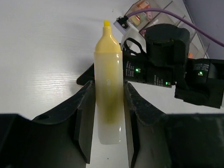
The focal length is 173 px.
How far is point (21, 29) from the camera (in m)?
0.403
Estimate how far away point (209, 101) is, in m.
0.288
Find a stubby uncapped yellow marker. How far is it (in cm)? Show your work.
Location: (107, 55)
Edge pixels: (95, 83), (122, 82)
Size in the image = sqrt((122 - 95)^2 + (83 - 82)^2) = 27 px
Physical size: about 2.1 cm
Depth = focal length * physical size / size in the image = 173 * 2.1 / 27 = 13.5 cm
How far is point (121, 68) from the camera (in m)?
0.133
